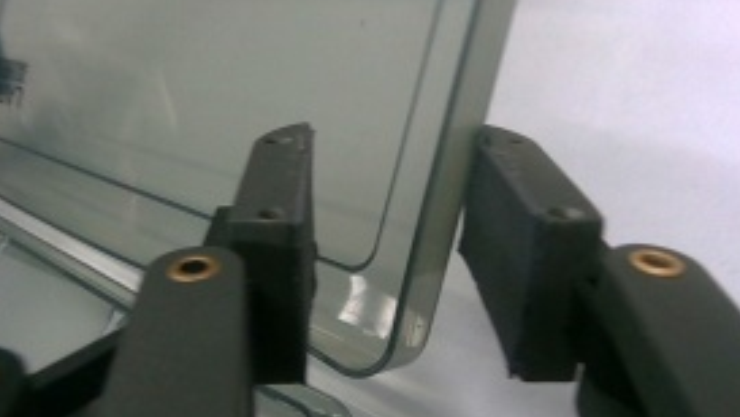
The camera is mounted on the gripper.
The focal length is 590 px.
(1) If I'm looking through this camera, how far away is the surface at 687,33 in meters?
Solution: Close to 0.135 meters.
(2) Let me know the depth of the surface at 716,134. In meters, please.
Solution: It's roughly 0.122 meters from the lens.
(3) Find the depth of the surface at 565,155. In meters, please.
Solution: 0.134 meters or so.
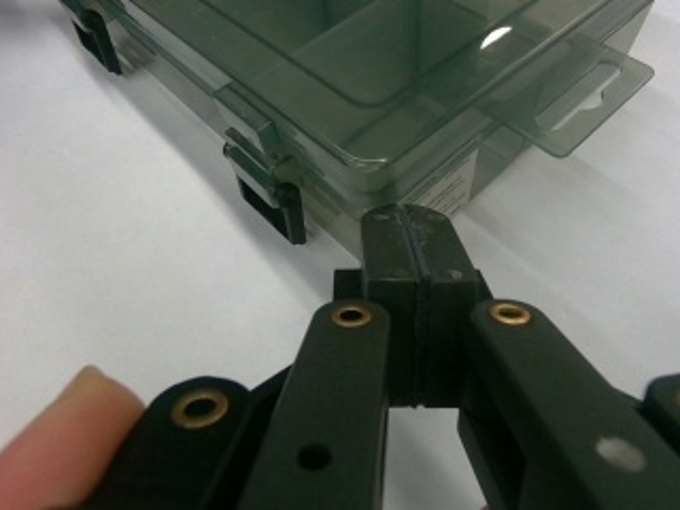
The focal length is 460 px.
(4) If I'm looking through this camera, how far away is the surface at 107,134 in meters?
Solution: Close to 0.177 meters.
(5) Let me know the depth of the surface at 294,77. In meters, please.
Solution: It's roughly 0.113 meters from the lens.
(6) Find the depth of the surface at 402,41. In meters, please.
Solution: 0.119 meters or so.
